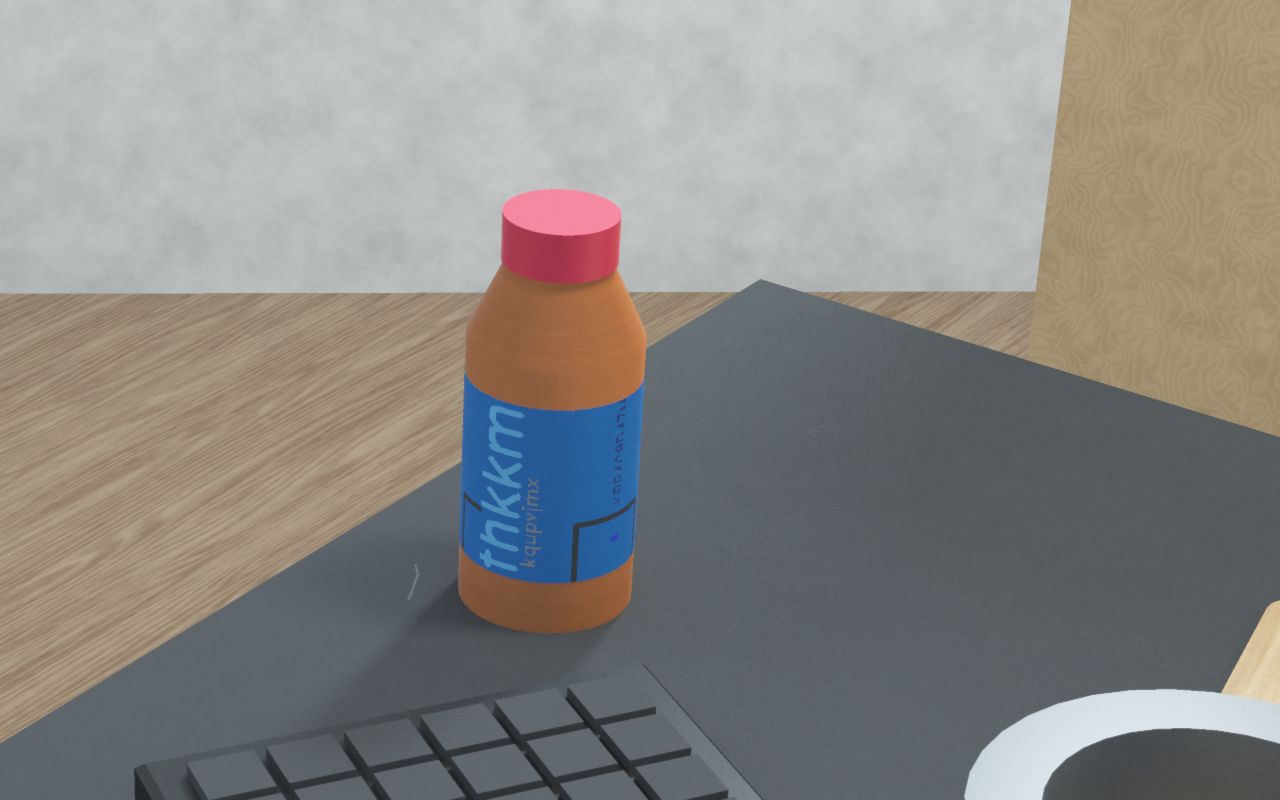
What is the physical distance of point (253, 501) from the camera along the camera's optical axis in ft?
8.840

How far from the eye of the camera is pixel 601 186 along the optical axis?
10.155 feet

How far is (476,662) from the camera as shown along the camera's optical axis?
0.764 metres

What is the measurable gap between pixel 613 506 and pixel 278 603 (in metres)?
0.093

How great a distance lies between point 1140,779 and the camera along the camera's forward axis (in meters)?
0.663

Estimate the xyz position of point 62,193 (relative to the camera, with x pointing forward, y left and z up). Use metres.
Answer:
(3.025, 0.583, 0.208)

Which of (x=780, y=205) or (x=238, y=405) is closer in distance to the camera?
(x=238, y=405)

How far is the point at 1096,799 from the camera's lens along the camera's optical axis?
660 mm

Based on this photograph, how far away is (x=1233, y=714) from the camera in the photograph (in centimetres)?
66.5

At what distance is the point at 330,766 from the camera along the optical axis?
68.3cm

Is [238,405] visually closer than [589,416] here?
No

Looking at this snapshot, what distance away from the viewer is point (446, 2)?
9.797ft

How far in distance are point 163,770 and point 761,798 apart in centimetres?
13.7

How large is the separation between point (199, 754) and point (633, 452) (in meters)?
0.146

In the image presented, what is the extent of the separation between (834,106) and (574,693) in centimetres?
241.0

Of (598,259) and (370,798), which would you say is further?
(598,259)

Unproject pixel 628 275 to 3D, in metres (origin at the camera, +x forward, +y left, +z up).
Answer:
(3.144, 0.012, 0.131)

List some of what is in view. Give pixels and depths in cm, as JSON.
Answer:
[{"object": "bottle", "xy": [552, 422], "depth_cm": 75.2}]
